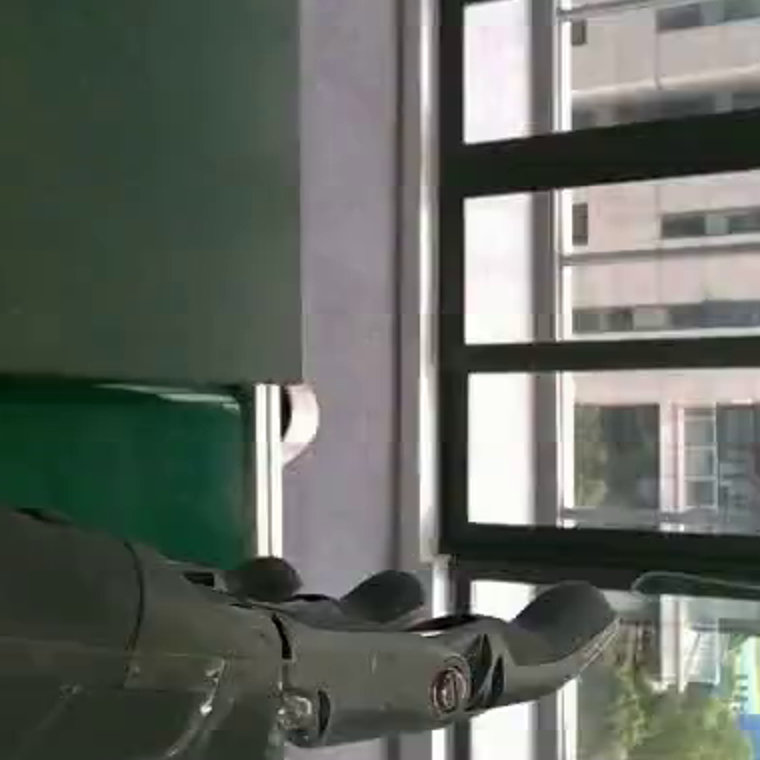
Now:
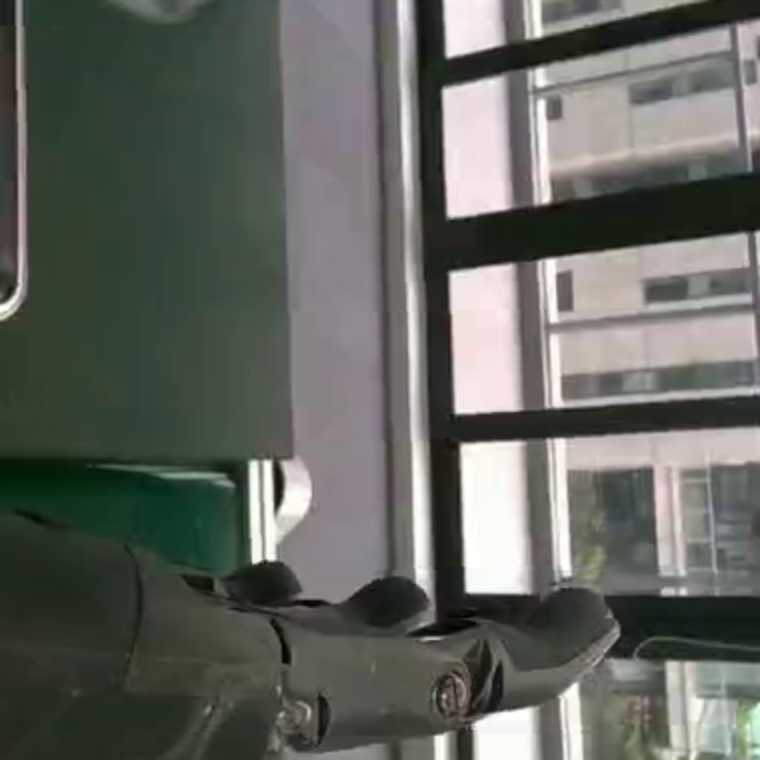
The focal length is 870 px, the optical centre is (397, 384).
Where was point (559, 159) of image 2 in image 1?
[581, 86]
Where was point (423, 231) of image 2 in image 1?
[439, 156]
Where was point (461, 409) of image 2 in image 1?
[470, 339]
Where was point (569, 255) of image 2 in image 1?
[586, 186]
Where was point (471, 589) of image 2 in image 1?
[474, 518]
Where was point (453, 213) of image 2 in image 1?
[469, 138]
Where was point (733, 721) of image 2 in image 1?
[724, 653]
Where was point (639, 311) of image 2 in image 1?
[654, 246]
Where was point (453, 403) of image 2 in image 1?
[463, 332]
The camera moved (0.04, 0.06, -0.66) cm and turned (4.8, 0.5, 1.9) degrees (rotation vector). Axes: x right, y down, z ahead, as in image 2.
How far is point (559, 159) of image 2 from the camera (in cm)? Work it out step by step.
Same point in image 1: (581, 86)
Lens distortion: small
Without the rotation = (581, 86) rotated by (-4.8, -0.5, -1.9) degrees = (560, 160)
Shift in x = 560 − 559 = 1 px, too small to triangulate
Estimated depth ≈ 253.8 cm
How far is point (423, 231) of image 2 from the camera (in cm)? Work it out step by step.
Same point in image 1: (439, 156)
Lens distortion: small
Without the rotation = (439, 156) rotated by (-4.8, -0.5, -1.9) degrees = (424, 231)
Shift in x = 424 − 423 = 1 px, too small to triangulate
Estimated depth ≈ 253.7 cm
